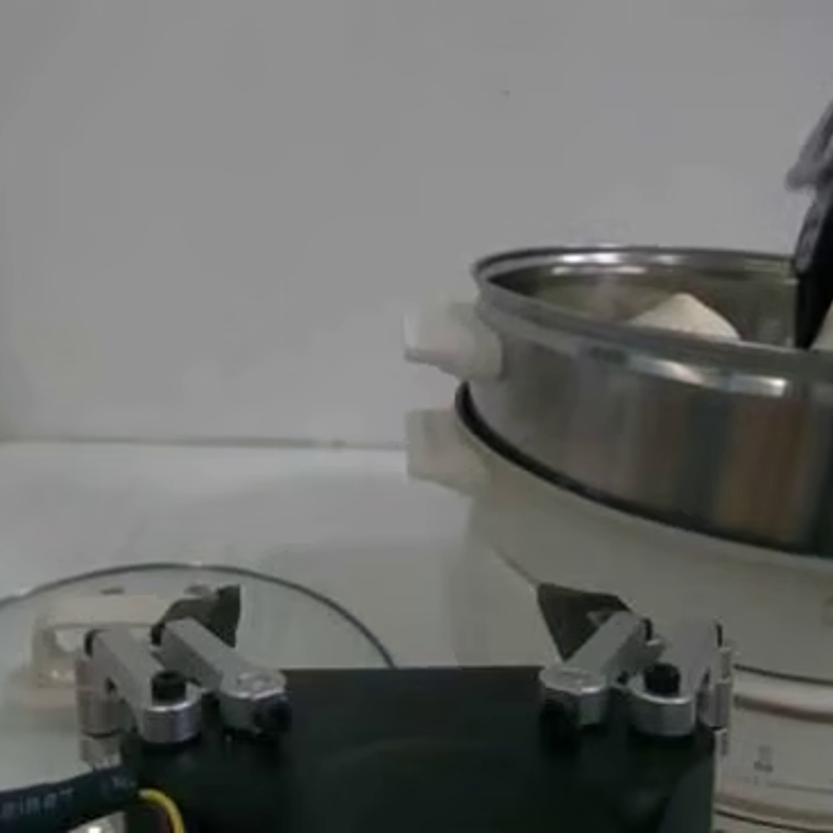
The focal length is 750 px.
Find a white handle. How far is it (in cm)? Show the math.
Position in the image: (449, 342)
Endpoints: (404, 340), (499, 340)
Size in the image = 499 - 404 = 95 px
True size ~ 4.5 cm
Depth = focal length * true size / size in the image = 750 * 4.5 / 95 = 35.5 cm
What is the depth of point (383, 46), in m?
0.607
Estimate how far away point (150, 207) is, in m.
0.651
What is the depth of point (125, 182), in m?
0.644
